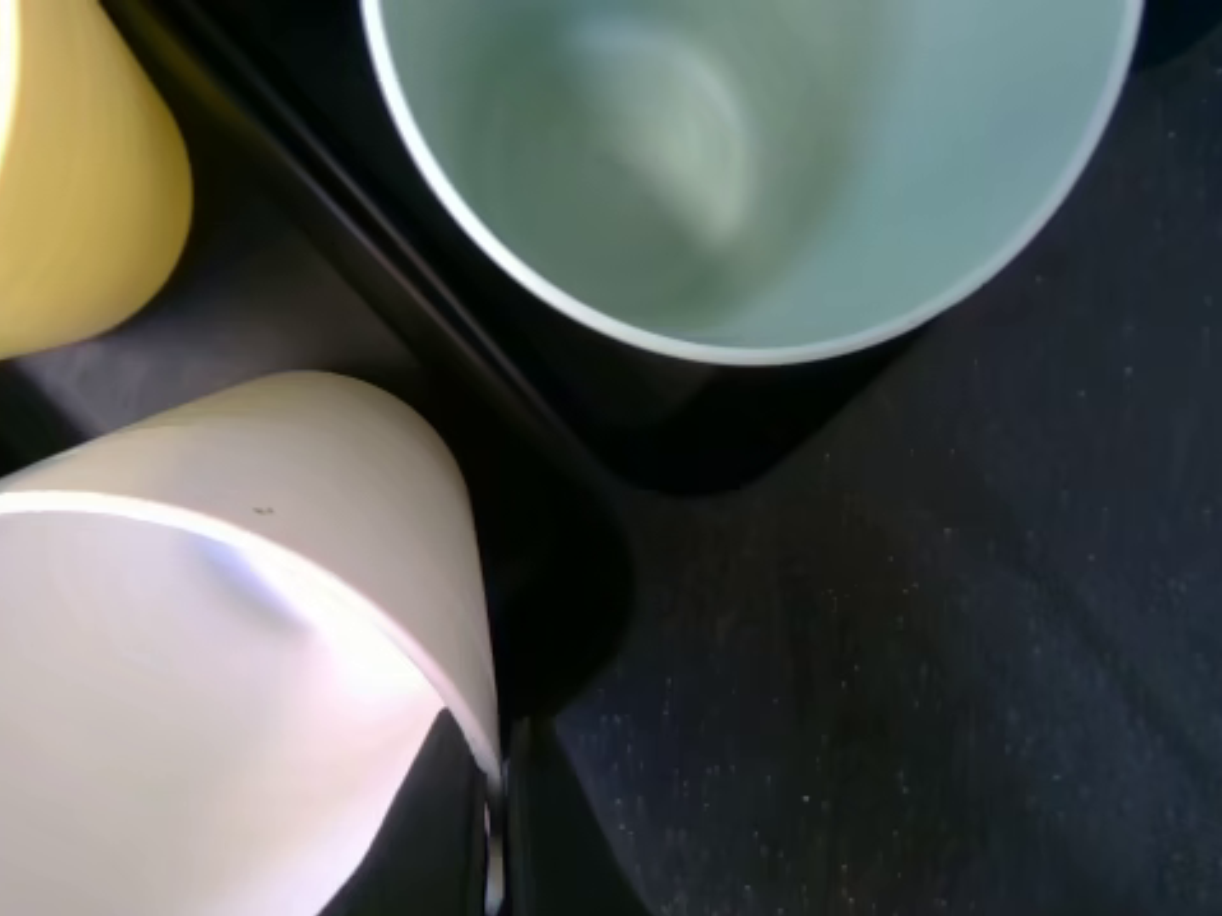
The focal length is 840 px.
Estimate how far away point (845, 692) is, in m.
0.179
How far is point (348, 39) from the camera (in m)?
0.159
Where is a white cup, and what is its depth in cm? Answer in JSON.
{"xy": [105, 679], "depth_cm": 11.9}
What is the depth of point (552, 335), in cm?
16.7
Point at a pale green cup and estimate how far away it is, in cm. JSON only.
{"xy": [746, 174], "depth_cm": 16.4}
